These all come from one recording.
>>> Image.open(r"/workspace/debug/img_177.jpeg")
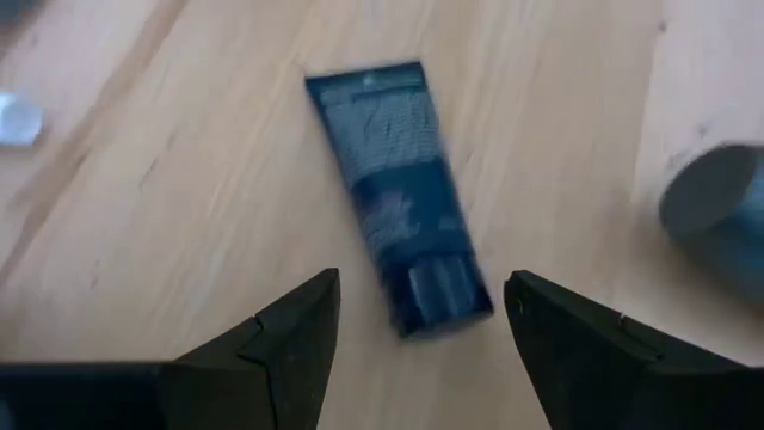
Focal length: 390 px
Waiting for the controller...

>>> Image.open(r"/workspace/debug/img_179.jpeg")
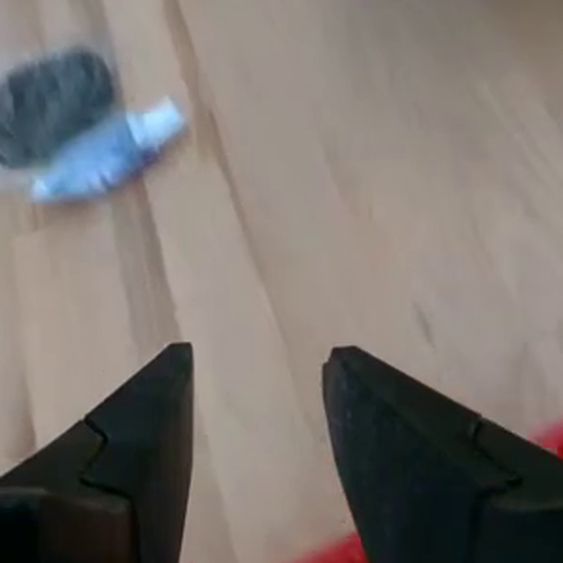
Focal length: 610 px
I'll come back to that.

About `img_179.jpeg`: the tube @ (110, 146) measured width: 3.2 cm
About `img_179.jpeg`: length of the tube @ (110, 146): 9.0 cm
